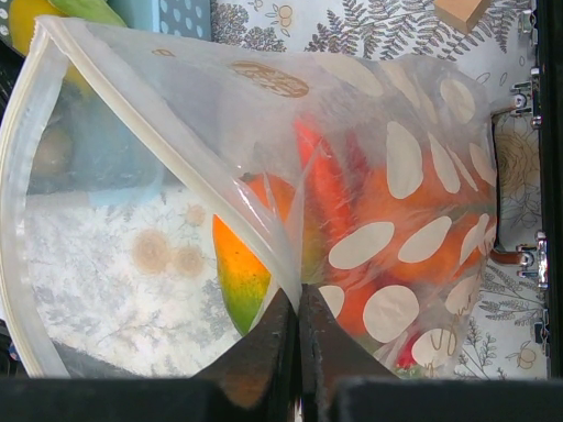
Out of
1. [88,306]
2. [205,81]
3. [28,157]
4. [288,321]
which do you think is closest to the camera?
[288,321]

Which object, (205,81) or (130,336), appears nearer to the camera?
(205,81)

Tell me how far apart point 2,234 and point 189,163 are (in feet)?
0.347

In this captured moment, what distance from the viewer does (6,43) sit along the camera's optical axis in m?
0.326

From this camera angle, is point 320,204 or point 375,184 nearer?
point 320,204

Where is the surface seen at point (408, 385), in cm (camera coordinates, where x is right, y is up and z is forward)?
(0.9, -1.3, 3.3)

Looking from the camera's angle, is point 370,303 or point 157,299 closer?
point 370,303

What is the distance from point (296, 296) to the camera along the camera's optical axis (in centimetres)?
12.6

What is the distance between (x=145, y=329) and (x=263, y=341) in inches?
4.65

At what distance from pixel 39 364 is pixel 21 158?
8.4cm

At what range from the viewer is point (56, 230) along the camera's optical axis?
0.188 m

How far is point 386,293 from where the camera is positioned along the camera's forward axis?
18.5 centimetres

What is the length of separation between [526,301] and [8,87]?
14.33 inches

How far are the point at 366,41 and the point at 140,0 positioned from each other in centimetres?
20.9

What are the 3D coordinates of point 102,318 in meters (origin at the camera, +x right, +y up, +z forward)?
(-0.074, -0.045, 0.199)

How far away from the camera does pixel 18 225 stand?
0.182m

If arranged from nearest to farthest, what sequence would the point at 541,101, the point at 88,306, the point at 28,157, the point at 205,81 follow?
the point at 205,81 < the point at 28,157 < the point at 88,306 < the point at 541,101

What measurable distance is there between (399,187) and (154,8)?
9.45 inches

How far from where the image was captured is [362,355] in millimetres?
89

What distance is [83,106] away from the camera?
16.0 centimetres

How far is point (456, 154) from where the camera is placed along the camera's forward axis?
24.1 cm

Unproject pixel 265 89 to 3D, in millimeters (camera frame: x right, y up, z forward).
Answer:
(-5, 39, 155)

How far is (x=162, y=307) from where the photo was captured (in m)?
0.199
